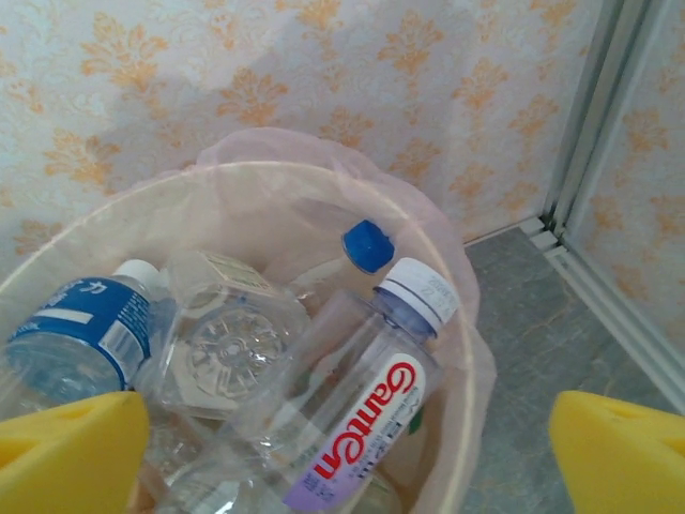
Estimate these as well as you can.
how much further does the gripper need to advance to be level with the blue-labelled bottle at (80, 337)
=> About 3.9 inches
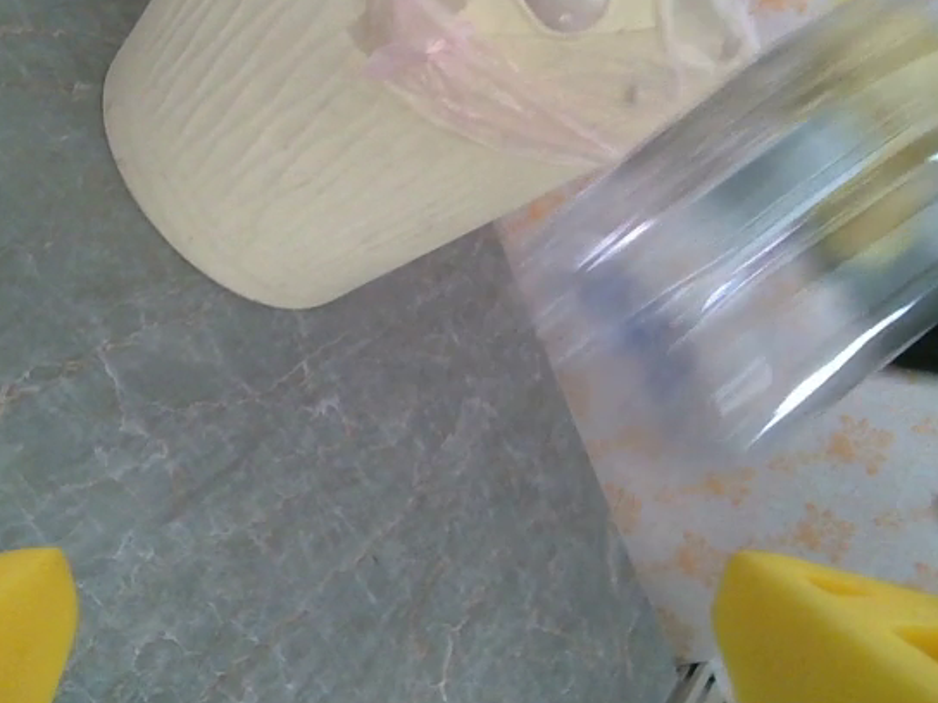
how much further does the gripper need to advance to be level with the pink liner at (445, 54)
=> About 8.5 inches
